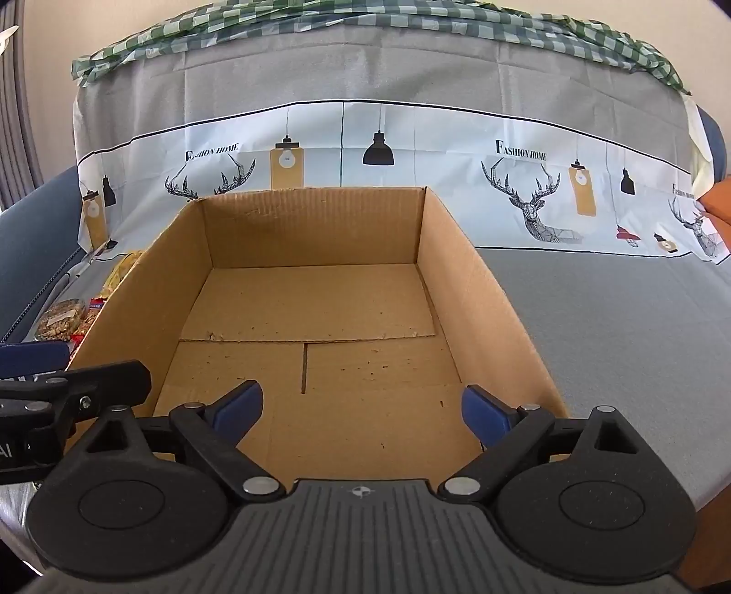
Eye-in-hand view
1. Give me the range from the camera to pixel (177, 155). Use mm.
547 mm
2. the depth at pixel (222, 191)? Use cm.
57.0 cm
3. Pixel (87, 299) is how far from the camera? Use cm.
40.2 cm
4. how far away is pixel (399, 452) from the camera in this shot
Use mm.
233 mm
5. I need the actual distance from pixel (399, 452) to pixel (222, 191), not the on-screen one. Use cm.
54.5 cm
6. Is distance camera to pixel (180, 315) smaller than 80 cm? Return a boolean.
True
